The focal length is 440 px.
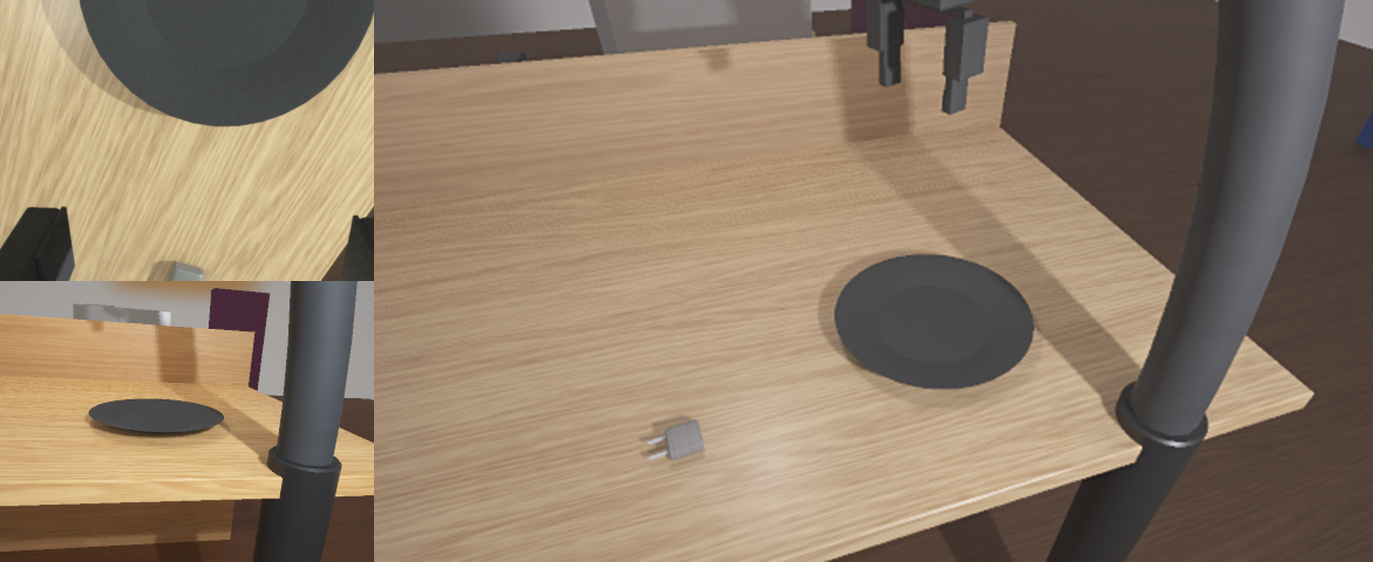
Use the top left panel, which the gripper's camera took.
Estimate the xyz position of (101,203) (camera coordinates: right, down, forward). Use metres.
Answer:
(-0.094, 0.070, 0.488)

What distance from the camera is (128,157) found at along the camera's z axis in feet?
1.515

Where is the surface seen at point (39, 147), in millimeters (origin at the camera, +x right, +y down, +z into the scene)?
(-155, 7, 463)

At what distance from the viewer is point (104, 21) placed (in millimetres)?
387

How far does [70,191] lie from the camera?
0.483m

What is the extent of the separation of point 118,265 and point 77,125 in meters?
0.183

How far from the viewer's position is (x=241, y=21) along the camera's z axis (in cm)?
39.2

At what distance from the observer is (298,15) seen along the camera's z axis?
38.6 cm

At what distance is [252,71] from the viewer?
1.339 ft

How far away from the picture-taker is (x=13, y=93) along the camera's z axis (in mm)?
438

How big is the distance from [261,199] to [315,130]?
3.79 inches

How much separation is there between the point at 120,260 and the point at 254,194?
0.180 meters

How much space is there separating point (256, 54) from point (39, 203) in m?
0.289

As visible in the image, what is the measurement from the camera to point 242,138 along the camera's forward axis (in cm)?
44.5

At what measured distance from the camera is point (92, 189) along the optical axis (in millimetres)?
481

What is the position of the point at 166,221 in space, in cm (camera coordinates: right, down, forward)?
(-2.3, 9.1, 49.4)
